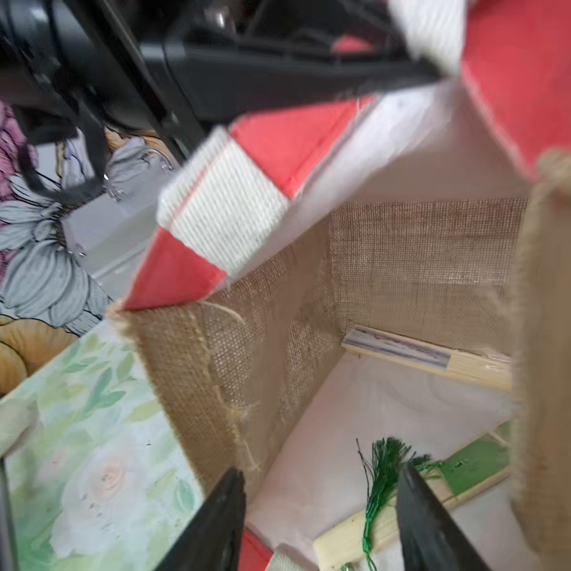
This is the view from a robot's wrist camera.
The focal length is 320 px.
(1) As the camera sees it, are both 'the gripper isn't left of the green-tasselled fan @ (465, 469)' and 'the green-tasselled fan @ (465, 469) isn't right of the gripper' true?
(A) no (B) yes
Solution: A
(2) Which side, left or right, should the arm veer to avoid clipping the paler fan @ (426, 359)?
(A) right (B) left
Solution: B
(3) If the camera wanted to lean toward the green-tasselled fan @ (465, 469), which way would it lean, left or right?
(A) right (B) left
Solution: A
